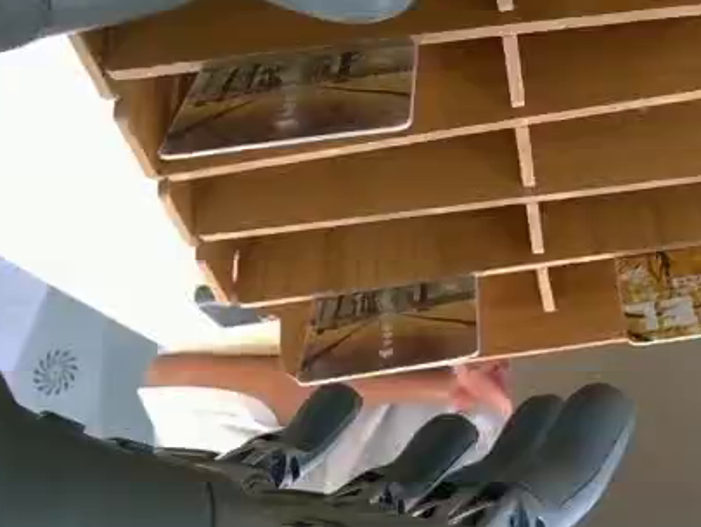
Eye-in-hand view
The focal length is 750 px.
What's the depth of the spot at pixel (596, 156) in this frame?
roughly 202 millimeters
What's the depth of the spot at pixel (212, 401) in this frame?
roughly 627 millimeters
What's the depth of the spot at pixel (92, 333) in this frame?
roughly 1465 millimeters
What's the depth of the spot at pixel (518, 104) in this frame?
roughly 189 millimeters
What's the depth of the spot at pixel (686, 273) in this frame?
roughly 205 millimeters
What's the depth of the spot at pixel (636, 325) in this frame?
roughly 197 millimeters
